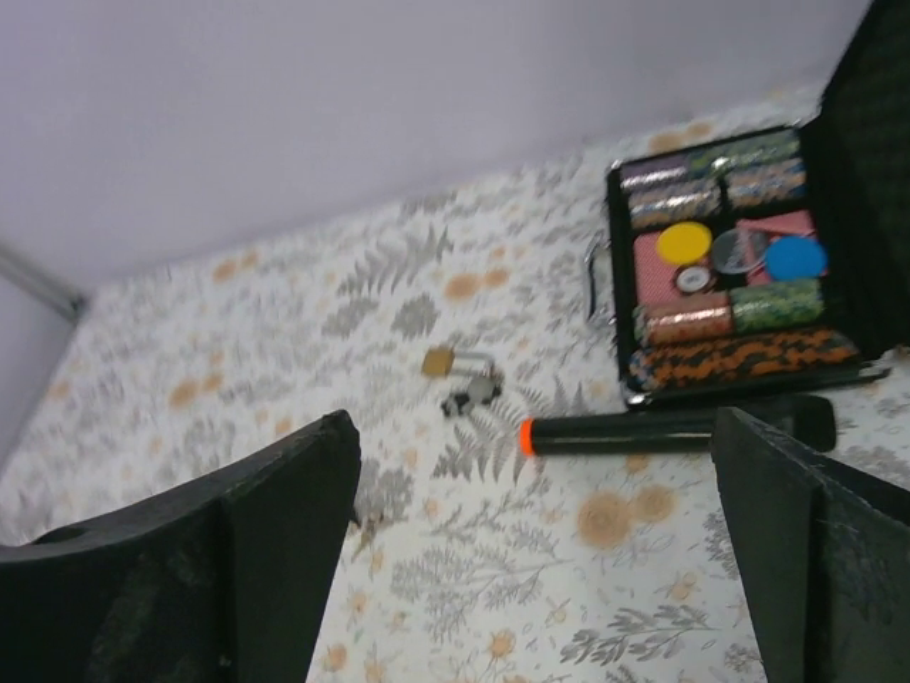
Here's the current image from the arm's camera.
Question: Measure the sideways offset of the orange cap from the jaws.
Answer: Left: 1.0 centimetres.

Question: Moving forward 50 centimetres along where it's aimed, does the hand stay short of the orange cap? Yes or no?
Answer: No.

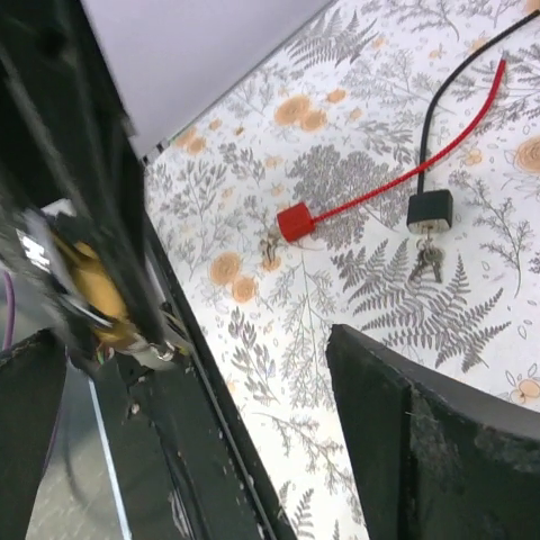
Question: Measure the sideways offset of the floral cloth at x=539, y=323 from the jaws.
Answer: Right: 24.1 centimetres.

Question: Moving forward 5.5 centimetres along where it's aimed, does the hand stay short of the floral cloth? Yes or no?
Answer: Yes.

